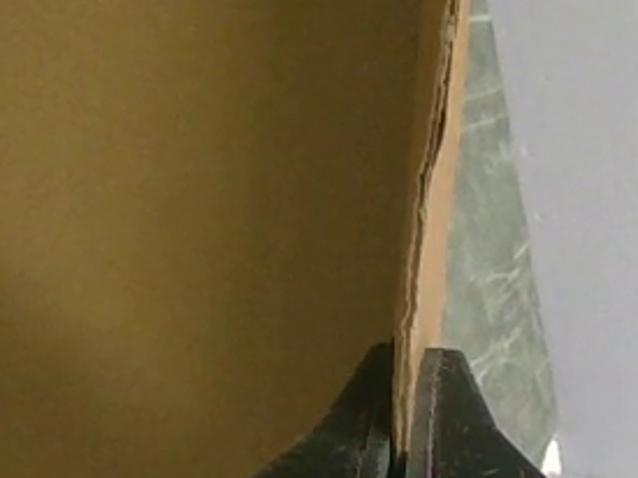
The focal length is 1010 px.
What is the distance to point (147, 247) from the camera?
174 mm

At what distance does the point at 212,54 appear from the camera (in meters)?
0.171

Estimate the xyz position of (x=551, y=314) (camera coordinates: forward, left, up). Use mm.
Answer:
(709, -168, -54)

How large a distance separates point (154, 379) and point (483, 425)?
8.3cm

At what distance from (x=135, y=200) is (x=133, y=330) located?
2.2cm

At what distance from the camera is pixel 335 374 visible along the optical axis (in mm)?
166

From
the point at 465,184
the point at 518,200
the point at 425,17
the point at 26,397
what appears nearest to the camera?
the point at 425,17

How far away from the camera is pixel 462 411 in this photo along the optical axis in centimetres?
10.9

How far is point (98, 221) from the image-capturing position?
0.176 meters

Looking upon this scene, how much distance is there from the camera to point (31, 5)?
0.178 m

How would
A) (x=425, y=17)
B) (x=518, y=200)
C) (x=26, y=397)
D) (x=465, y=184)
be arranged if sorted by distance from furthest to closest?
(x=518, y=200)
(x=465, y=184)
(x=26, y=397)
(x=425, y=17)

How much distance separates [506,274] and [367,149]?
49.3 centimetres

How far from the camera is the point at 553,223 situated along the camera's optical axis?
666 millimetres

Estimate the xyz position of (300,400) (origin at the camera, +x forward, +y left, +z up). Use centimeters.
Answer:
(16.8, 0.2, -2.6)

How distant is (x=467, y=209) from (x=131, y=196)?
0.428 m

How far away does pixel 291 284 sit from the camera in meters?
0.168

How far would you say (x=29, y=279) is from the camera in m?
0.179

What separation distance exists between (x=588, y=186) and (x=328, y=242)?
19.84 inches

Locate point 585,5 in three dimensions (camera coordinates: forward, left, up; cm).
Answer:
(57.5, -15.7, 13.7)

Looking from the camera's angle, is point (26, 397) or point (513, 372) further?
point (513, 372)

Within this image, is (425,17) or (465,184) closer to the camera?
(425,17)

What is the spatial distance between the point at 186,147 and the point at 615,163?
497 mm
